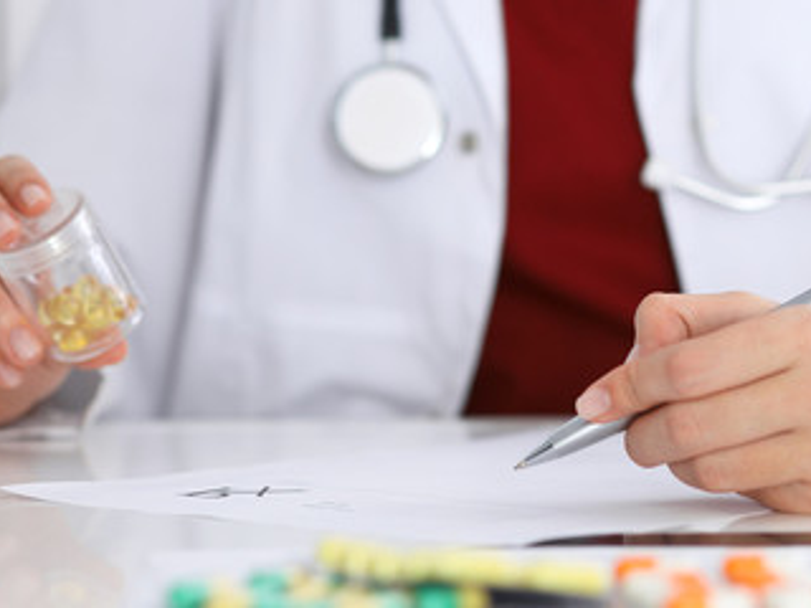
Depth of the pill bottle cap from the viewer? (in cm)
76 centimeters.
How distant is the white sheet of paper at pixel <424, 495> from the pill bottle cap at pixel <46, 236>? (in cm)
18 centimeters.
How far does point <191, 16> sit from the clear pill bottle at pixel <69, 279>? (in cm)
28 centimeters.
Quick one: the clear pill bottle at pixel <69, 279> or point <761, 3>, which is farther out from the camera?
Point <761, 3>.
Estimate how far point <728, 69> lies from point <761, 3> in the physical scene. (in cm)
3 centimeters.
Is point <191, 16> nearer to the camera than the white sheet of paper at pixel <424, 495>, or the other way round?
The white sheet of paper at pixel <424, 495>.
